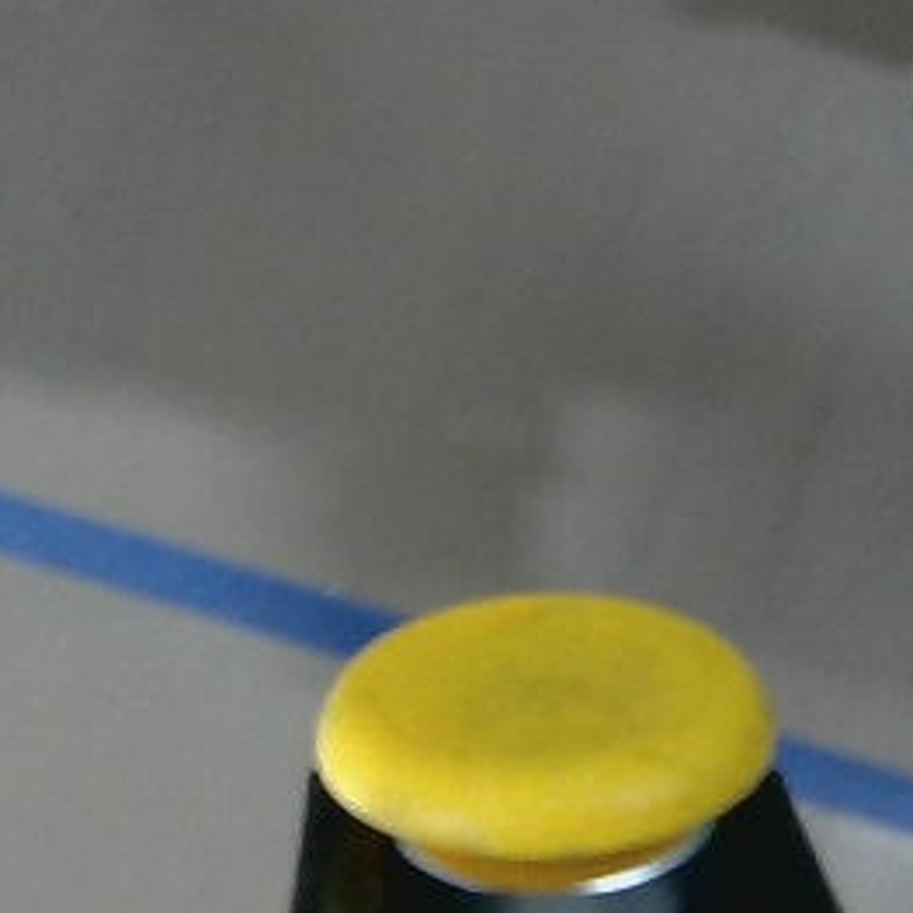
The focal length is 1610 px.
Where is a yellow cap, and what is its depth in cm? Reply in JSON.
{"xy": [546, 737], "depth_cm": 14.6}
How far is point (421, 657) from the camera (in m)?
0.158
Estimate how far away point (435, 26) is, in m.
0.251
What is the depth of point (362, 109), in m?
0.253
